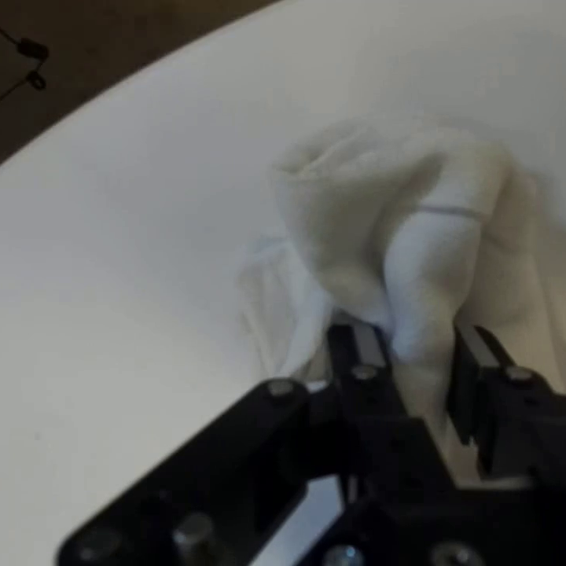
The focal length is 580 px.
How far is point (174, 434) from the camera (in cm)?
21.3
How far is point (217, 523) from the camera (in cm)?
8.9
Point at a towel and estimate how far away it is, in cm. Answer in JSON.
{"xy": [401, 252], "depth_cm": 15.2}
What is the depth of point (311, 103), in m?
0.19
